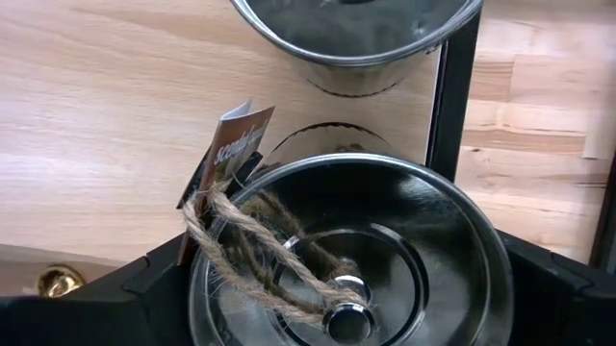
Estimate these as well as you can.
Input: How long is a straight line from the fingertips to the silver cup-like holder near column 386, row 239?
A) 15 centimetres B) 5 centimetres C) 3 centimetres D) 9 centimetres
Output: C)
